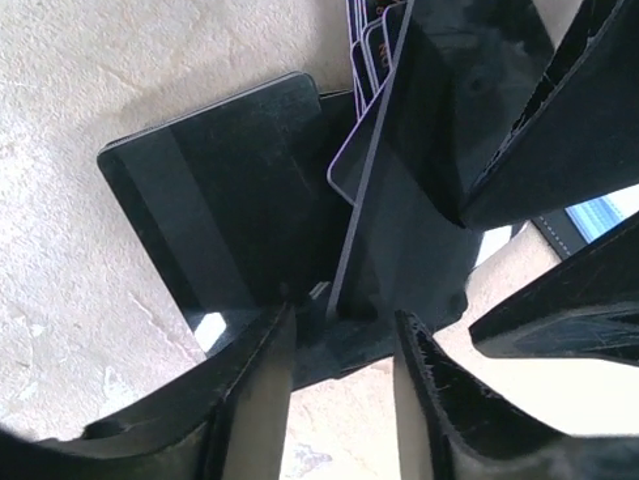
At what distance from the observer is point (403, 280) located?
0.162 m

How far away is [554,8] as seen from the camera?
17.0 centimetres

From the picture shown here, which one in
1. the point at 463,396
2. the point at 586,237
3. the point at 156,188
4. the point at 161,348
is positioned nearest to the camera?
the point at 463,396

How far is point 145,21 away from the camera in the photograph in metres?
0.143

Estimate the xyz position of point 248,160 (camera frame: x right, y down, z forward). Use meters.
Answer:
(-0.017, -0.020, 0.141)

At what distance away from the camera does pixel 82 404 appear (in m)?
0.180

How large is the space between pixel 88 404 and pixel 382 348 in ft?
0.303

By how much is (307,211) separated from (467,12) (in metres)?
0.067

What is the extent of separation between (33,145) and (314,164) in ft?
0.232

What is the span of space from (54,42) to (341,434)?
0.160 metres

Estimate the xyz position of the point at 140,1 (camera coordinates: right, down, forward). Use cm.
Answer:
(-4.4, -5.9, 14.1)

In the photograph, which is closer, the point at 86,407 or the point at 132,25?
the point at 132,25

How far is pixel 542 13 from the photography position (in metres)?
0.169

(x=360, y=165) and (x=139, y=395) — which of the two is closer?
(x=360, y=165)

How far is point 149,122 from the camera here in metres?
0.153

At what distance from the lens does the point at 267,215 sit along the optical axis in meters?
0.148

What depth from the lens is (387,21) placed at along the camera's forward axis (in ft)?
0.429

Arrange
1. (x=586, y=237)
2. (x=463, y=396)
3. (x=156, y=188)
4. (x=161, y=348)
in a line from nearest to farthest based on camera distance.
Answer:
(x=463, y=396), (x=156, y=188), (x=161, y=348), (x=586, y=237)

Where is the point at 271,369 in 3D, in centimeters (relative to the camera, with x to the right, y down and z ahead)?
(-0.9, 2.4, 10.7)

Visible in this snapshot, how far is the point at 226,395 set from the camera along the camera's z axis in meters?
0.087

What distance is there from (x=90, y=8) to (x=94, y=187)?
0.045 meters

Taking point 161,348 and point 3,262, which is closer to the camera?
point 3,262
